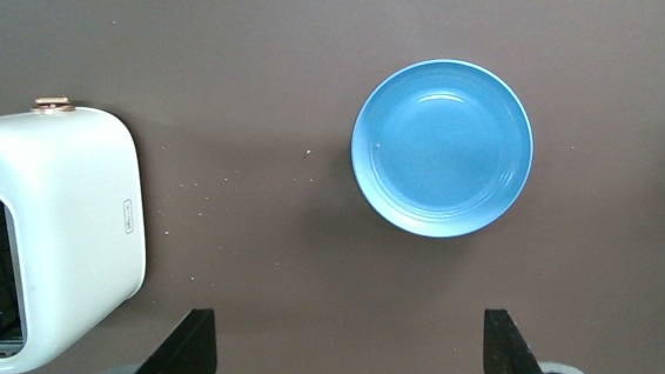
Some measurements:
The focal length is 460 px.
Let me know the depth of the blue plate at pixel [442, 134]. (in mm) Roughly is fine. Use a full sentence.
From where the picture was taken, the blue plate at pixel [442, 134] is about 514 millimeters away.
i wonder if the blue plate at pixel [442, 134] is wider than 400 millimeters
(yes/no)
No.
